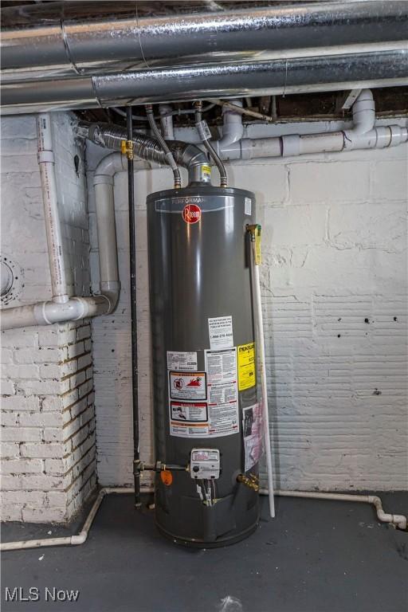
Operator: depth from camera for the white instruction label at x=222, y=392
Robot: around 178.1 centimeters
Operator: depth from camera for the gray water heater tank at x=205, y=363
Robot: around 176.8 centimeters
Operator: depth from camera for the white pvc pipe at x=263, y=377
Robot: around 190.9 centimeters
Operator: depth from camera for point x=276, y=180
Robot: around 220.5 centimeters
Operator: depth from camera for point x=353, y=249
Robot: around 219.2 centimeters
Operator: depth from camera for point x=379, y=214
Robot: around 217.3 centimeters
